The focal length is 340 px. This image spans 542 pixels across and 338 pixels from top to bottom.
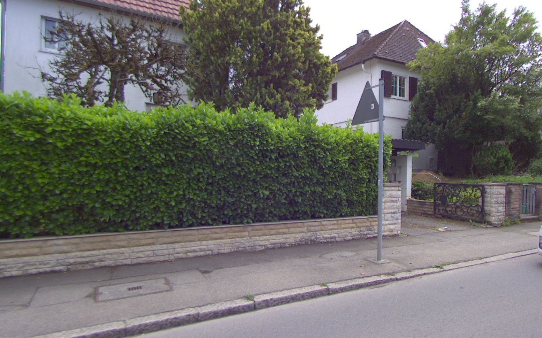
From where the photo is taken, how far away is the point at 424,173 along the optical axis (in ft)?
52.8

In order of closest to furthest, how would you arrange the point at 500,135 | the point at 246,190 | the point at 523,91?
1. the point at 246,190
2. the point at 523,91
3. the point at 500,135

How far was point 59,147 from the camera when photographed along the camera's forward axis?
4.70 meters

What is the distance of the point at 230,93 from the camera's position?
33.8 ft

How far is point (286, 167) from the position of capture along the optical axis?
612cm

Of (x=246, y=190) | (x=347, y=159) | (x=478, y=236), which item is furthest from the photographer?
(x=478, y=236)

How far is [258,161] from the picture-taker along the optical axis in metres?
5.85

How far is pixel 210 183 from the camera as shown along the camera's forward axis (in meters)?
5.73

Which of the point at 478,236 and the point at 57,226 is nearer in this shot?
the point at 57,226

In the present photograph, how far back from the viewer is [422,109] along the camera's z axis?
16.0m

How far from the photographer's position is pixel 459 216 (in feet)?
33.1

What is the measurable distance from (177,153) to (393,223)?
4.96 m

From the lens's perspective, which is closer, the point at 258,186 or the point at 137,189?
the point at 137,189

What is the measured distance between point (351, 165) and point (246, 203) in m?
2.34

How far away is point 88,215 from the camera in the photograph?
511cm

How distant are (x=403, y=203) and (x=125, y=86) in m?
10.7

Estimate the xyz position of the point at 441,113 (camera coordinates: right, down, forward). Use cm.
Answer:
(778, -244, 1510)

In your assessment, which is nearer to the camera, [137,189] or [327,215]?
[137,189]

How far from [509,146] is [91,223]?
57.0 feet

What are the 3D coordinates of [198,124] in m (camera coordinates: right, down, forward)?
(-1.11, -0.66, 5.43)

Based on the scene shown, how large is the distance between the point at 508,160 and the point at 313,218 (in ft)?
37.2

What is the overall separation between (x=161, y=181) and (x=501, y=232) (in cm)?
789

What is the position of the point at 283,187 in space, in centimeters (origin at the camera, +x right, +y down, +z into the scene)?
(24, 34, 626)
